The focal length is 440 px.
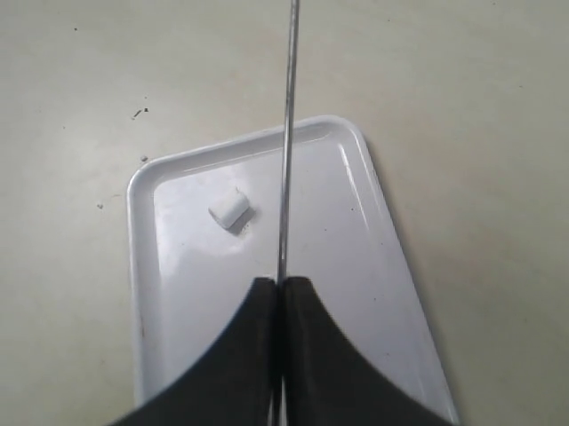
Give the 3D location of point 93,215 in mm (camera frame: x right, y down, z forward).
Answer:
(-144, 14, 334)

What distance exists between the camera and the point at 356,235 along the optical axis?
0.301m

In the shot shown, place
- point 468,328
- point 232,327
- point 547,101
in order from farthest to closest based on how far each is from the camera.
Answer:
point 547,101
point 468,328
point 232,327

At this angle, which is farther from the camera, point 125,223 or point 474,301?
point 125,223

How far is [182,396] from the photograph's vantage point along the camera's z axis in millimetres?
65

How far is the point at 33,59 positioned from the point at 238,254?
273 mm

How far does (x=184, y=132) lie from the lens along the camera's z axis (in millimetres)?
350

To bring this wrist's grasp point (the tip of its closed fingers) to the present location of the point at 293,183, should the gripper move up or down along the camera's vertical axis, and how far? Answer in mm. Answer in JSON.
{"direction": "up", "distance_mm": 42}

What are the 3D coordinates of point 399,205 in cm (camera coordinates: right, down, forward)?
(8.3, 0.6, 31.3)

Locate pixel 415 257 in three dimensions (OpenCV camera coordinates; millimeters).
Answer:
(90, 42, 299)

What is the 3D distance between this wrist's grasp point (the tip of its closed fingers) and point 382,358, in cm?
17.9

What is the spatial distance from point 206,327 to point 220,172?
0.112 meters

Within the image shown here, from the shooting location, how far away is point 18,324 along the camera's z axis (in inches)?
12.31

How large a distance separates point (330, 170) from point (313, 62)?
0.101 metres

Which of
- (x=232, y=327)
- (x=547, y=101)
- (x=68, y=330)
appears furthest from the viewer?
(x=547, y=101)

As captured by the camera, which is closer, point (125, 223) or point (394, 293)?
point (394, 293)

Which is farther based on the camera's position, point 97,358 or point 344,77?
point 344,77

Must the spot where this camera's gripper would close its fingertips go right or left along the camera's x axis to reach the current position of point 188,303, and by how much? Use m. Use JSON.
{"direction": "left", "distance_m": 0.065}

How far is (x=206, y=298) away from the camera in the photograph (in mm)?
300

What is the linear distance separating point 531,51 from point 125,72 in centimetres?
33.3

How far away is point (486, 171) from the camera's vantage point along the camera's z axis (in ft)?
1.037

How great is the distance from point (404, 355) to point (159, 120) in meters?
0.253

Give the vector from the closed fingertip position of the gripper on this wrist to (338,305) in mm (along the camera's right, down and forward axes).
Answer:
(37, 40, 167)

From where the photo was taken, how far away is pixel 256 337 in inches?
3.37

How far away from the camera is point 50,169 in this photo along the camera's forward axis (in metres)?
0.355

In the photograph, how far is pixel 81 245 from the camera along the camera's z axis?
327 millimetres

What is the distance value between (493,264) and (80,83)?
357 mm
